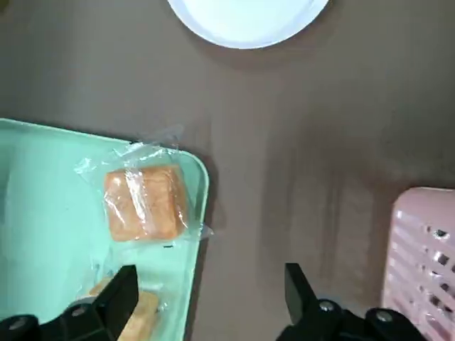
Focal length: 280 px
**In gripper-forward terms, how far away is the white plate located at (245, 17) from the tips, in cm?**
16 centimeters

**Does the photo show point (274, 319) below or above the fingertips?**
below

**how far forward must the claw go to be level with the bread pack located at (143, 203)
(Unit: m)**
0.12 meters

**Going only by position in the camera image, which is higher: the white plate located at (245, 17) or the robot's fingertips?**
the white plate located at (245, 17)

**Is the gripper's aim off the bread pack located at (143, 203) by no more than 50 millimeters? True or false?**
false

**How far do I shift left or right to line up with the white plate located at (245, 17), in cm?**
right by 3 centimeters

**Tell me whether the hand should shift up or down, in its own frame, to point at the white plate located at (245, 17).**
up

